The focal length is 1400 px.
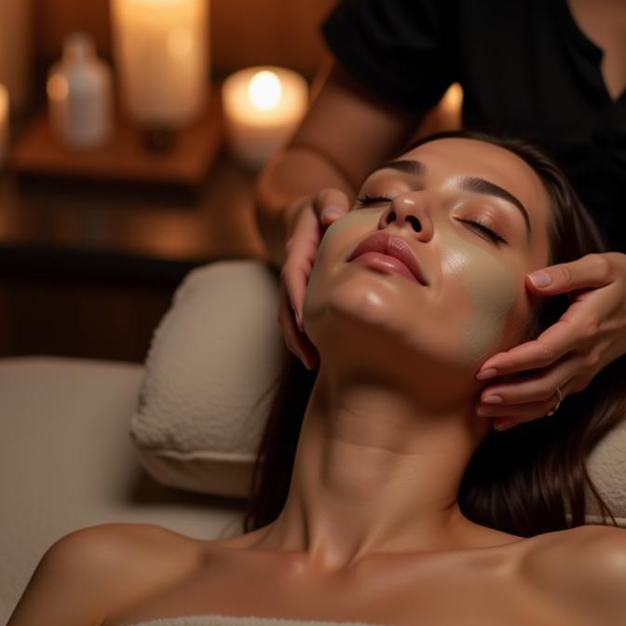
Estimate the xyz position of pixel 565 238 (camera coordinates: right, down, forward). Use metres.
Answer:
(0.25, -0.07, 1.40)

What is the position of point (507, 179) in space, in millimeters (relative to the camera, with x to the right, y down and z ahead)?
(190, -131, 1370)

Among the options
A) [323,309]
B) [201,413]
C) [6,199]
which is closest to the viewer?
[323,309]

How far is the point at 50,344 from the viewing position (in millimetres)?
2333

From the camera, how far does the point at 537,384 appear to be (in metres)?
1.26

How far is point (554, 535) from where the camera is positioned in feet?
4.10

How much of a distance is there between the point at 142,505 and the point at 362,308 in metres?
0.46

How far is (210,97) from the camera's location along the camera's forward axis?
93.6 inches

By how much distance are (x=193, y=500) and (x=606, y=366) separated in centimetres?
48

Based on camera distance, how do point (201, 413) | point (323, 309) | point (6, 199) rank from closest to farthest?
point (323, 309), point (201, 413), point (6, 199)

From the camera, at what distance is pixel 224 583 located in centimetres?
126

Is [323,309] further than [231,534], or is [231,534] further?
[231,534]

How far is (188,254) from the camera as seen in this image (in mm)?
2088

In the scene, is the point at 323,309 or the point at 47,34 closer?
the point at 323,309

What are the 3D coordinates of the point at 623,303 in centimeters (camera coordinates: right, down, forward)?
(29, -1, 130)

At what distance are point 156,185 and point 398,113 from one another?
2.07 ft

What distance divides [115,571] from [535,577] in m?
0.38

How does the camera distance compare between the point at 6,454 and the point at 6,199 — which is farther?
the point at 6,199

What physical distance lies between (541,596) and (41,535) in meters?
0.57

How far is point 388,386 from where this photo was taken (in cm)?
129

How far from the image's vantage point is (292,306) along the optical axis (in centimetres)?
137

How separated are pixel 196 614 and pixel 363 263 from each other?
34 cm

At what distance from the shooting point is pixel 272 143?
2224 millimetres
